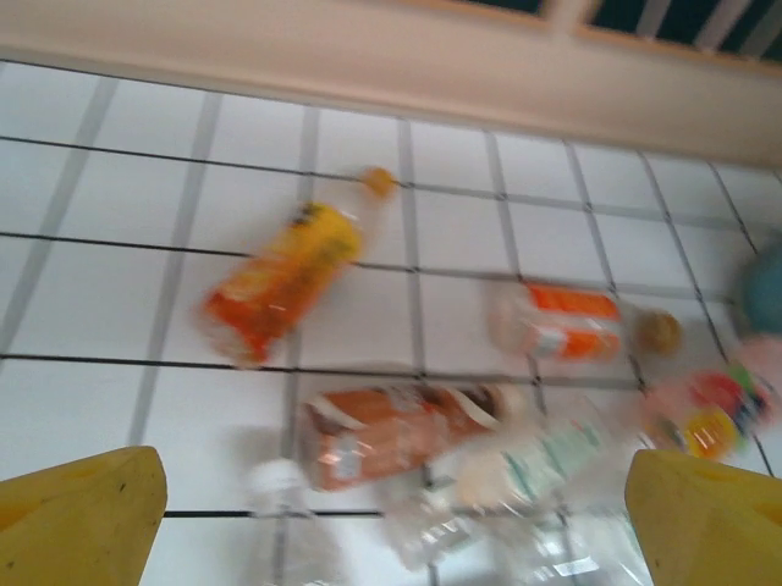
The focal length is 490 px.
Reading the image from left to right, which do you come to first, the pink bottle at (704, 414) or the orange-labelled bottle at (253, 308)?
the orange-labelled bottle
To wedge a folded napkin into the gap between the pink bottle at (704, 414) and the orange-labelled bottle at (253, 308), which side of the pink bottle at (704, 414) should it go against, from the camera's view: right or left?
left
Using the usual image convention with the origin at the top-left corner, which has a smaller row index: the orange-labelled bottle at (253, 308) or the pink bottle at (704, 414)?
the orange-labelled bottle
